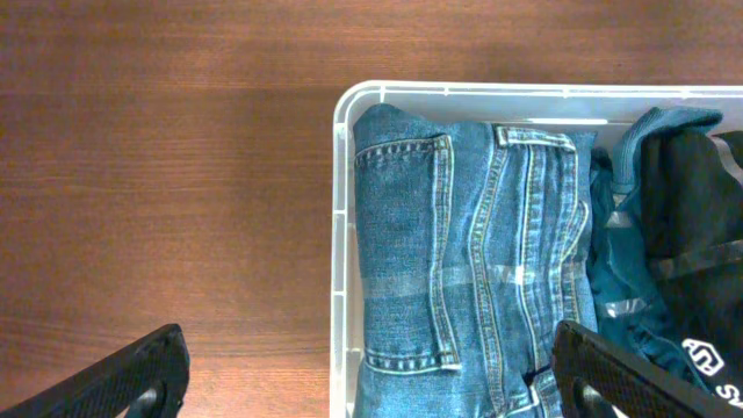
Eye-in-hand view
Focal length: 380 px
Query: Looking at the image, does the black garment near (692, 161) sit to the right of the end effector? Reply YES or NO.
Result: YES
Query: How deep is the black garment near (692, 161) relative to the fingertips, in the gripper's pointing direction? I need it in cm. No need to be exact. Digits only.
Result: 18
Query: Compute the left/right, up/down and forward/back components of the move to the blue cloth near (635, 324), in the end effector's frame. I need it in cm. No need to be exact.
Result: 21 to the right, 14 down and 16 forward
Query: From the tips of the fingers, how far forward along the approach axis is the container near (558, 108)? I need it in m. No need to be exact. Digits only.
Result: 0.21
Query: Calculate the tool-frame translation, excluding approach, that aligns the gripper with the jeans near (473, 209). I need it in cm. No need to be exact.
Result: 7 to the right and 4 down
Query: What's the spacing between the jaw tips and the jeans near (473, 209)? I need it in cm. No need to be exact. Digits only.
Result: 19
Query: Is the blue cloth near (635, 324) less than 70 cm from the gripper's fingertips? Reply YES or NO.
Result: YES
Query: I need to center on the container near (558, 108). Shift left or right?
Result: right
